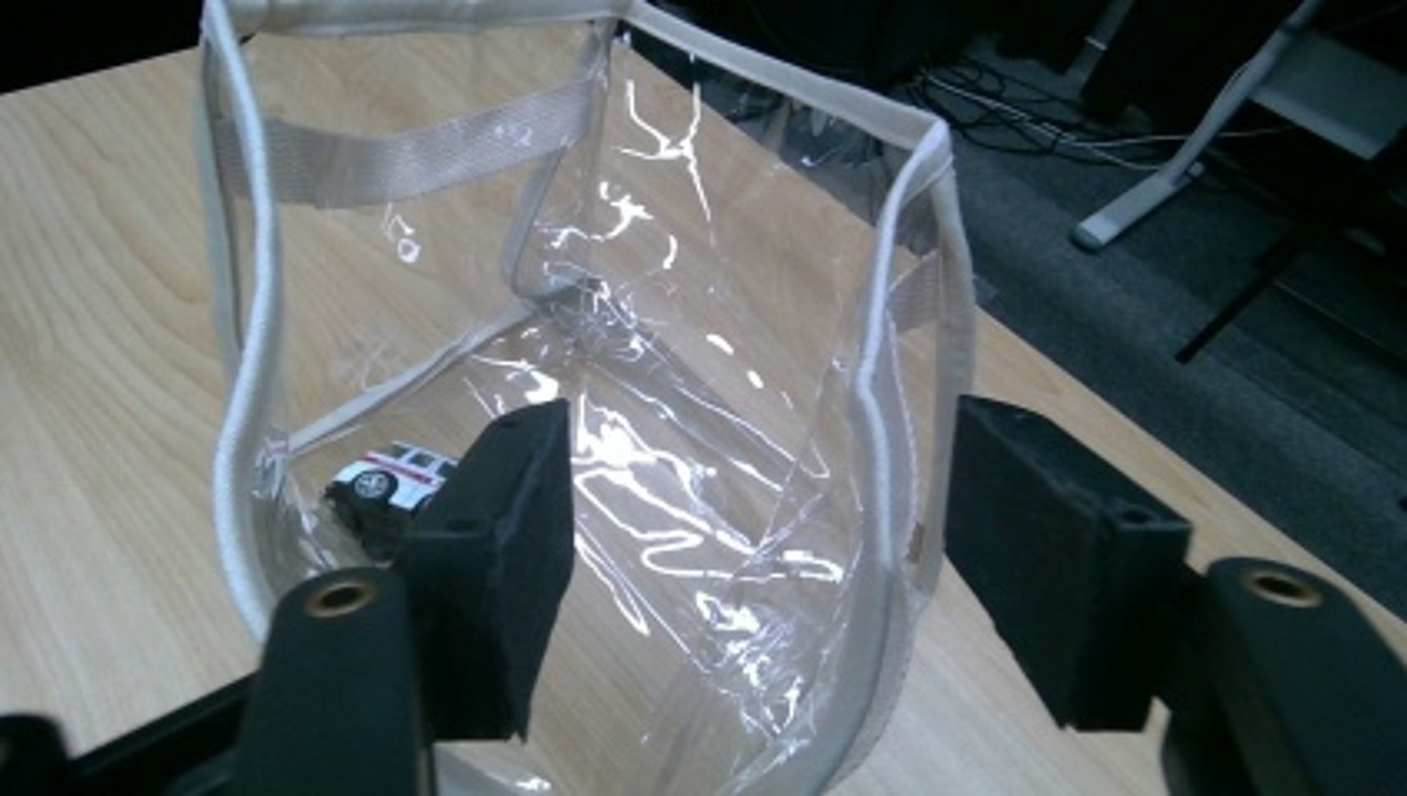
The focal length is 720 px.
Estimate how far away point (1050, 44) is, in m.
1.792
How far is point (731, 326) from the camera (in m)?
0.393
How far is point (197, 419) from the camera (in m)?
0.322
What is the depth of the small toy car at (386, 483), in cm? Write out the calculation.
Real size ≈ 4.0 cm
Edges: (352, 532), (413, 445)
Size in the image = √((413 − 352)² + (532 − 445)²) = 106 px
Distance from the camera = focal length × real size / size in the image = 720 × 4.0 / 106 = 27.2 cm
